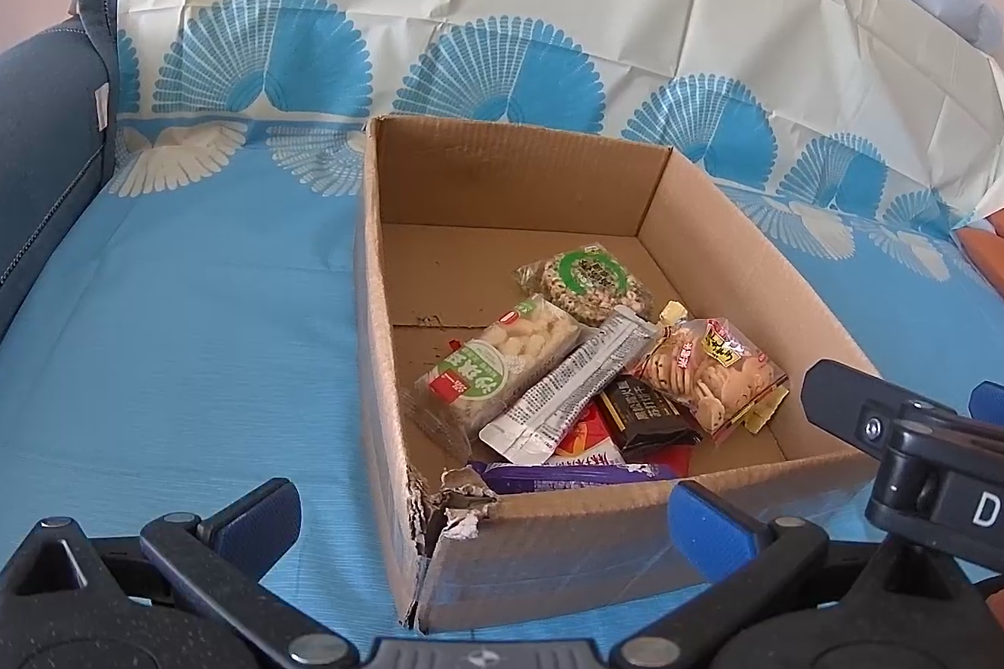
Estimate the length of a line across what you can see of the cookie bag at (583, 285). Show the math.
Physical size ~ 9.2 cm
Opposite edges: (526, 292), (638, 280)
Apparent size = sqrt((638 - 526)**2 + (292 - 280)**2) = 113 px
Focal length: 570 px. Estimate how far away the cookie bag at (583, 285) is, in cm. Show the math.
Distance = focal length * physical size / apparent size = 570 * 9.2 / 113 = 46.4 cm
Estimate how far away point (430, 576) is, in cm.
21.0
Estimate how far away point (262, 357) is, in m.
0.39
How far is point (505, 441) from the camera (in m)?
0.32
